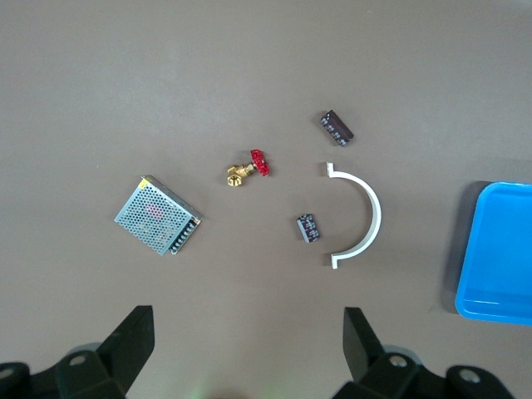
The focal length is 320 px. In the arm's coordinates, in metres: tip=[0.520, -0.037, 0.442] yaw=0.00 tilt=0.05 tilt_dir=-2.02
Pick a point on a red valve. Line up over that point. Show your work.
Red valve: pixel (258, 157)
Where the gripper would land: (269, 203)
Error right in the image ≈ -0.017 m
Error up in the image ≈ 0.086 m
Image right, in the arm's axes = (cos(yaw), sin(yaw)) = (cos(0.00), sin(0.00)) = (1.000, 0.000)
Image up, in the arm's axes = (-sin(yaw), cos(yaw)) = (0.000, 1.000)
Move = error right * image right + error up * image up = -0.017 * (1.000, 0.000) + 0.086 * (0.000, 1.000) = (-0.017, 0.086) m
New position = tip + move = (0.520, -0.037) + (-0.017, 0.086) = (0.503, 0.049) m
Distance to move = sqrt((-0.017)^2 + 0.086^2) = 0.088 m
Lined up to begin with (within 0.02 m)? 0.088 >= 0.02, so no
